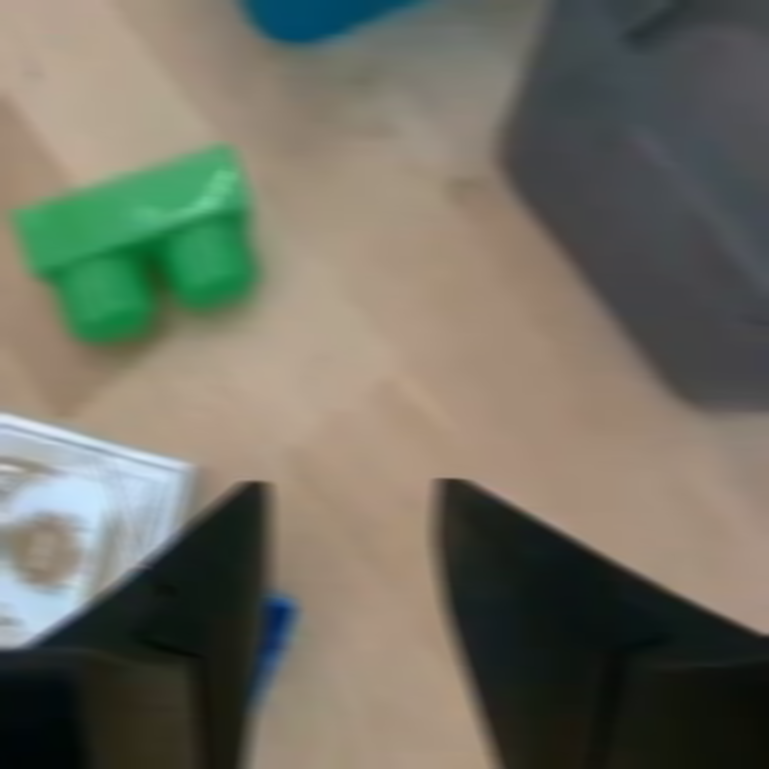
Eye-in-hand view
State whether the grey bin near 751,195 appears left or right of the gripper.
Right.

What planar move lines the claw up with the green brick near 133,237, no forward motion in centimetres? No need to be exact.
5 cm left, 3 cm up.

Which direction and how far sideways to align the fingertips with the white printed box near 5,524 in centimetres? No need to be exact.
8 cm left.

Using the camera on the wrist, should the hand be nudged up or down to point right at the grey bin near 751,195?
Up.

